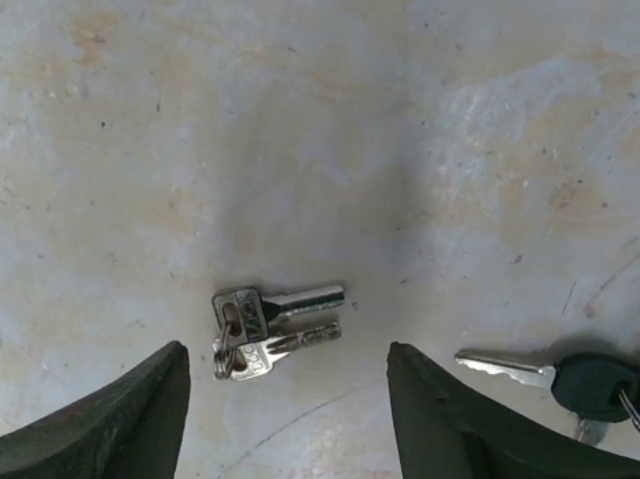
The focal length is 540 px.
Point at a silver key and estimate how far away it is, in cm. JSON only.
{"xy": [255, 360], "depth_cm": 17.7}
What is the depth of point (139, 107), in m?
0.144
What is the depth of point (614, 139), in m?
0.143
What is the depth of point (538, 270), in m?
0.160
